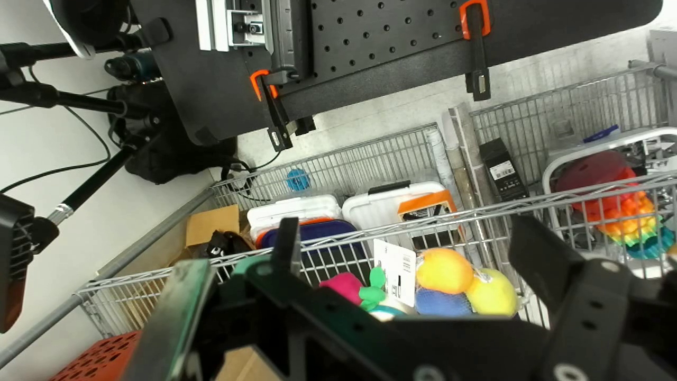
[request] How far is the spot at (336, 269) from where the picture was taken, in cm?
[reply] 71.7 centimetres.
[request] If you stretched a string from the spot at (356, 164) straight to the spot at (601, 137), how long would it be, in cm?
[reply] 69.4 centimetres.
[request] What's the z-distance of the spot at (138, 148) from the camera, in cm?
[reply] 50.9 centimetres.
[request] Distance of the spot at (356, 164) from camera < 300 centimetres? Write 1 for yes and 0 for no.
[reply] 1
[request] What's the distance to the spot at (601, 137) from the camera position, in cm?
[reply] 100.4 centimetres.
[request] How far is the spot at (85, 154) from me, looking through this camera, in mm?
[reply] 1031 millimetres.
